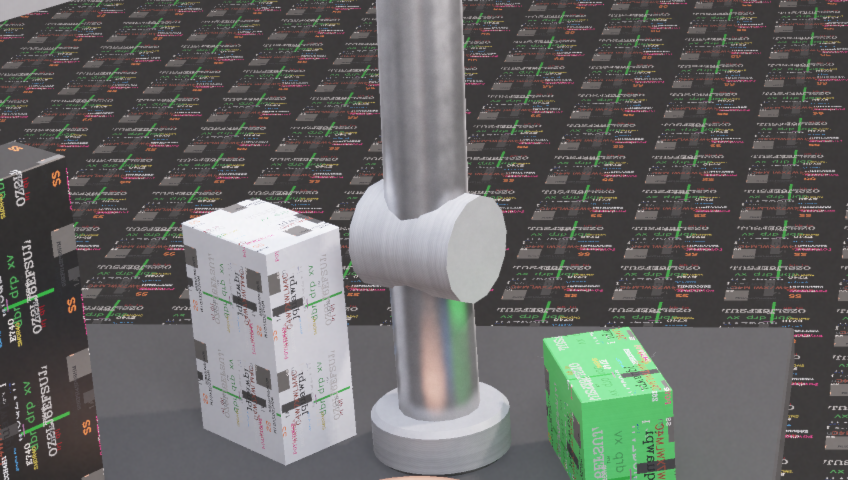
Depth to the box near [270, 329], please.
1.92 m
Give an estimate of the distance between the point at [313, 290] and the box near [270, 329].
0.04 m
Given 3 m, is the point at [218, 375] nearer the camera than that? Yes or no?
Yes
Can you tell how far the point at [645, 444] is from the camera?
1.85 m
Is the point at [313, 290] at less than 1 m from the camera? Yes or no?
No
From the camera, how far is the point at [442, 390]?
1.92 m
